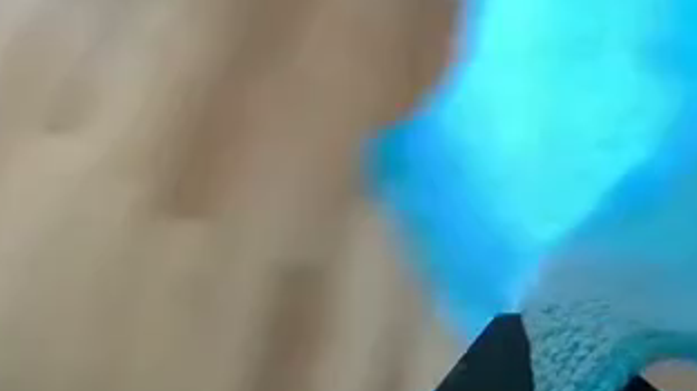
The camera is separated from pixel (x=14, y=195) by 0.44 m.
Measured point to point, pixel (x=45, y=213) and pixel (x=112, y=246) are 0.04 m apart.
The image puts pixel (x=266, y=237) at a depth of 0.43 m.
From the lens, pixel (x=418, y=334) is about 0.40 m away.
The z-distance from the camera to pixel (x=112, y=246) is 0.43 m.
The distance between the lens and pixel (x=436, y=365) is 0.39 m.
